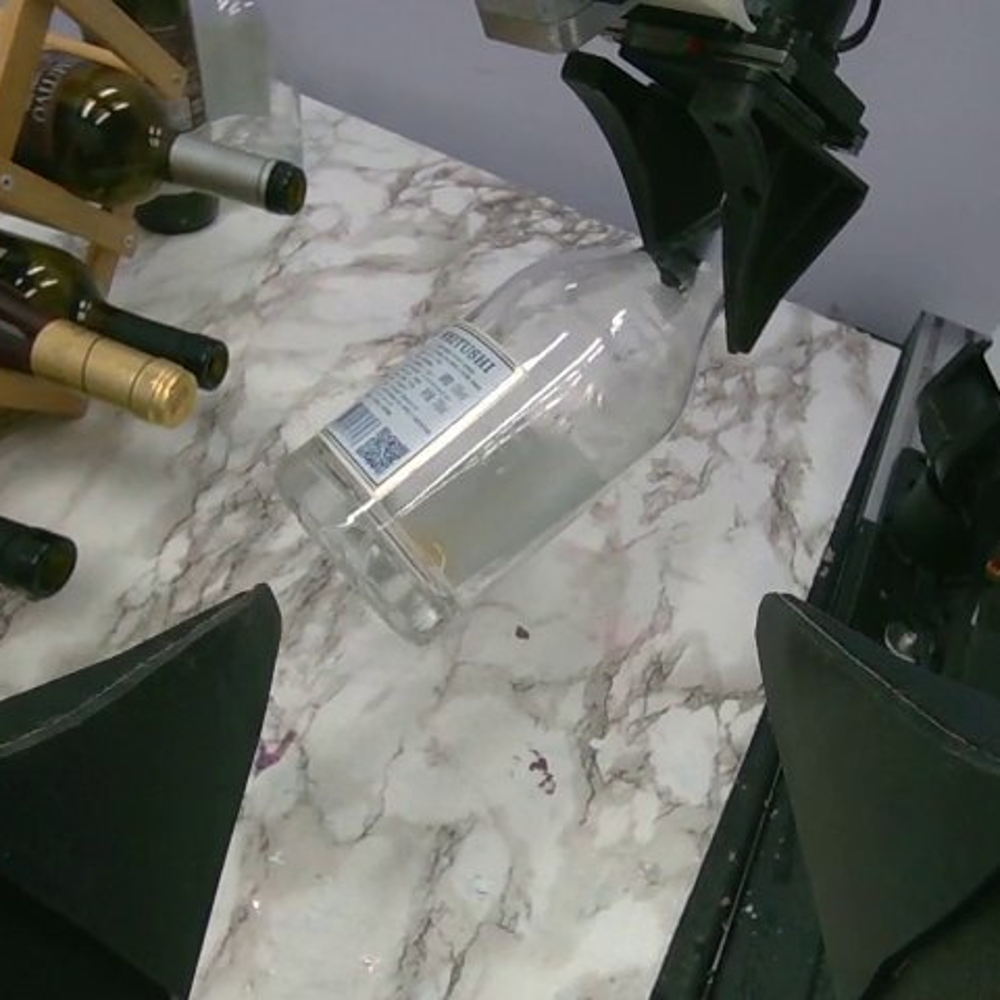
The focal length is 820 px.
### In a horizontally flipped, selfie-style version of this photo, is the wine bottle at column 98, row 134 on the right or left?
right

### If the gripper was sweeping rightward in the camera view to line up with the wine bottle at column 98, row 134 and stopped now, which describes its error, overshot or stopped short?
overshot

